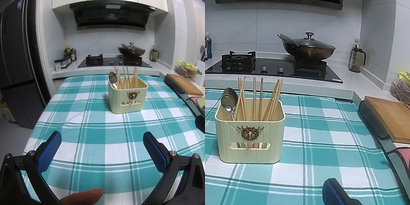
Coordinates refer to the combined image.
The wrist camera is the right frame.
Please tell me the depth of the cream utensil holder at x=250, y=134 as seen from the camera.
39.9 centimeters
Please tell me the depth of the spot at x=349, y=22 as seen from the camera.
134.2 centimeters
Please tell me the depth of the wooden cutting board at x=400, y=120 as seen from the camera.
63.6 centimeters
Please tell me the depth of the spot at x=210, y=71 as seen from the camera.
90.9 centimeters
Please tell me the depth of the lidded wok at x=305, y=46 as seen from the camera.
98.8 centimeters
